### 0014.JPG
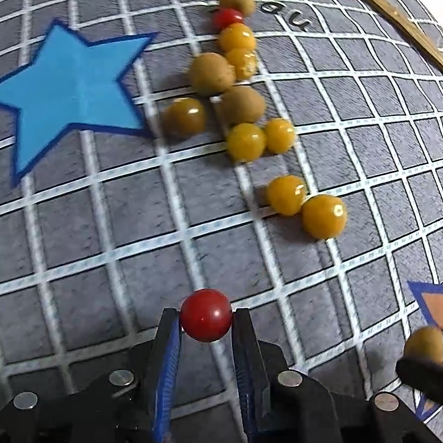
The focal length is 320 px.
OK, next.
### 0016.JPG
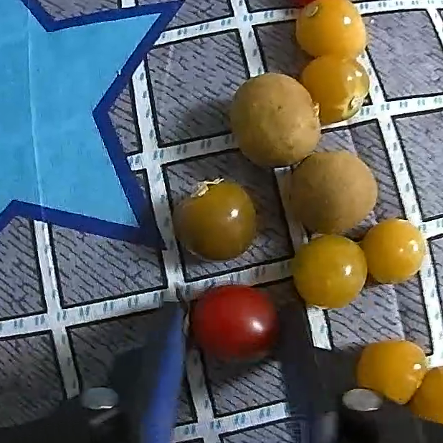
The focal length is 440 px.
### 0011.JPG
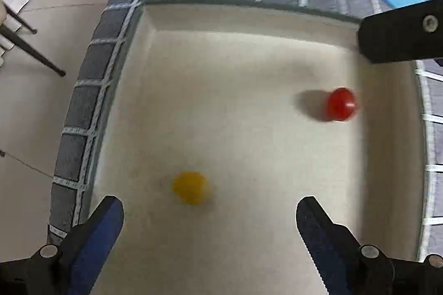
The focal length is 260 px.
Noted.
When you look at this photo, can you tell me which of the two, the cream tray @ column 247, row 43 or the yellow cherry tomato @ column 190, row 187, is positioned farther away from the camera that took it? cream tray
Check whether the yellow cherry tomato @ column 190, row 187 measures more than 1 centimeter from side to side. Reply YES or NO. YES
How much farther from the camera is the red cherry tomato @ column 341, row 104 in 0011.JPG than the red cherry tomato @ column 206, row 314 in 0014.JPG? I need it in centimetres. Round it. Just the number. 4
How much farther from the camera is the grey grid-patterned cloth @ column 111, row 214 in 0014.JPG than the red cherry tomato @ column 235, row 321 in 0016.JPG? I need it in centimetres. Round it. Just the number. 5
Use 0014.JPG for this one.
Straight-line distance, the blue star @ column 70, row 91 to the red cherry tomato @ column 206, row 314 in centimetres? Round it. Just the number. 15
